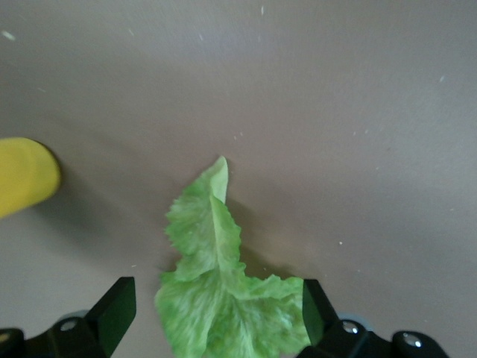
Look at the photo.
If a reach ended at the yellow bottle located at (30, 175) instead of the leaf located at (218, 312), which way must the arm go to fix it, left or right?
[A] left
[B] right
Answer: B
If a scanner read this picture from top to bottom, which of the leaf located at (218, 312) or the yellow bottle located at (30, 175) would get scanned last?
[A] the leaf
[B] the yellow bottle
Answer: A
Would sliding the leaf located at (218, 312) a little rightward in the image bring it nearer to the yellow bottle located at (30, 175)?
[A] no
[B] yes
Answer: A
